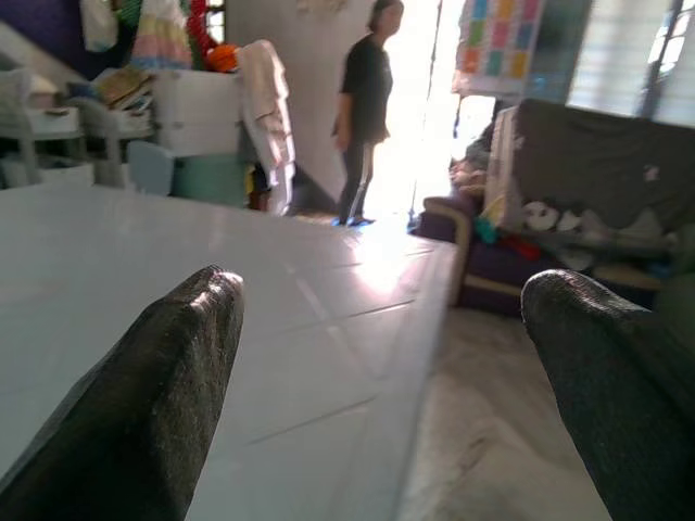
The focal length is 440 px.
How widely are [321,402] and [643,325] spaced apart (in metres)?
0.245

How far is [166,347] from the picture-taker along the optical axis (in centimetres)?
6.7

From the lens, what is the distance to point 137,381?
63mm

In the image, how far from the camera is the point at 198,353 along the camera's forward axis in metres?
0.074

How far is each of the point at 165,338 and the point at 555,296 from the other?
0.245 ft

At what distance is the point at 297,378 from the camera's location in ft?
1.022

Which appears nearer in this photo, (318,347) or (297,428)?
(297,428)

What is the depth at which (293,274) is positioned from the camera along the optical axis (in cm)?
48.9

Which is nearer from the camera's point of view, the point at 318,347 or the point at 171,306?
the point at 171,306

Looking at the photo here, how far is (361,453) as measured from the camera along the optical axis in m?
0.250

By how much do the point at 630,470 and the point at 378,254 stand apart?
1.661 ft

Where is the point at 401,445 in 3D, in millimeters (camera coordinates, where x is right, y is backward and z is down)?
(32, -258, 114)

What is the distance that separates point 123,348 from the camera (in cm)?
6.8

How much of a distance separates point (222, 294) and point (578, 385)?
0.071 m

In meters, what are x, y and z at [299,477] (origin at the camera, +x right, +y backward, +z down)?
(-0.025, -0.231, 0.119)

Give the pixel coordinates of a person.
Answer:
(363, 103)

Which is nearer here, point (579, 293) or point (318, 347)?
point (579, 293)

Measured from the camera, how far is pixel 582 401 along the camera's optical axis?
0.266ft
